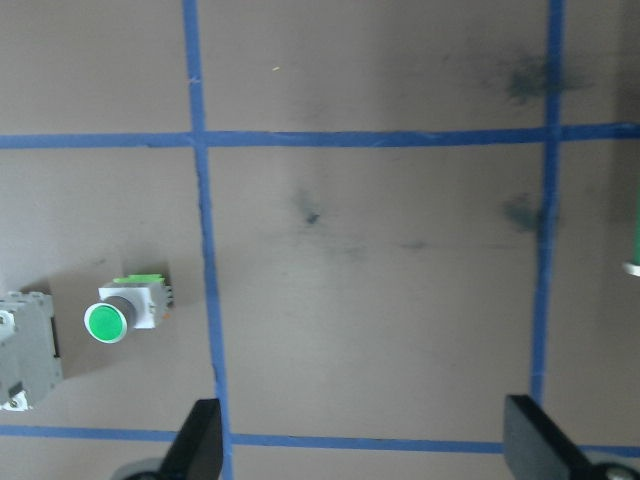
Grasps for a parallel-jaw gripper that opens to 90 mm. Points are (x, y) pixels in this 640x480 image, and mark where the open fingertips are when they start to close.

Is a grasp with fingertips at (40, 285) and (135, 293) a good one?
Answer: No

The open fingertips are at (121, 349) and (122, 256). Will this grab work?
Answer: Yes

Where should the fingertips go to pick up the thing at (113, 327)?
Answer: [[123, 271], [130, 338]]

